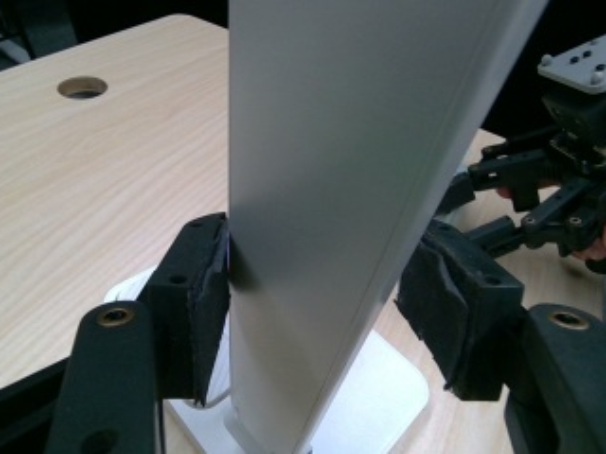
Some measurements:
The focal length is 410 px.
Input: Ranking the point at 112,59 and the point at 8,42 by distance from the camera, which comes out farther?
Output: The point at 8,42.
Input: The point at 82,403 is how far from the camera? Measure in cm.
Output: Approximately 4.9 cm.
Input: The point at 156,258 — depth? Measure in cm.
Output: Approximately 28.5 cm.
Input: How far into the scene is the point at 114,392, counting from the camera? Measure in cm.
Output: Approximately 5.1 cm.
